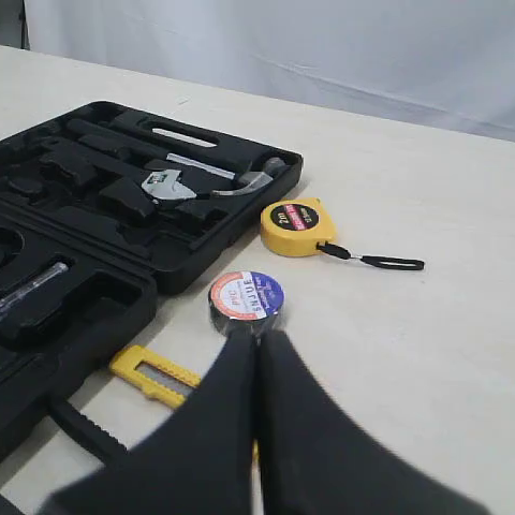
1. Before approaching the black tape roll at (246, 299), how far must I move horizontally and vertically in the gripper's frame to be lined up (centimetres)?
Shift 0.4cm right and 9.9cm down.
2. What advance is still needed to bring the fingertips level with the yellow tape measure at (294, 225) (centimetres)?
32.0cm forward.
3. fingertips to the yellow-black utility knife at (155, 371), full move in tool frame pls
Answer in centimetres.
It's 5.5cm left, 12.7cm down and 18.8cm forward.
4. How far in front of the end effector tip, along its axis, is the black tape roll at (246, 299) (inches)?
9.1in.
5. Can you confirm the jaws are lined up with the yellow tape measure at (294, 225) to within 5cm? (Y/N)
N
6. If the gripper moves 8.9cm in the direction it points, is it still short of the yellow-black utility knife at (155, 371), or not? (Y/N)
Y
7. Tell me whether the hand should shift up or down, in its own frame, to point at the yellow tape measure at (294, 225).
Shift down.
